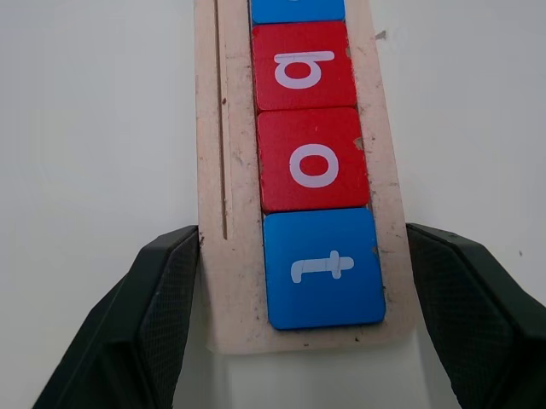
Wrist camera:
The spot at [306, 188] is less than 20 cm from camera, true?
Yep.
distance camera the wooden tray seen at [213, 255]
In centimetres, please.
9.1
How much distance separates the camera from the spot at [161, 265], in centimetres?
7.1
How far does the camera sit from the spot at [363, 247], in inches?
3.6
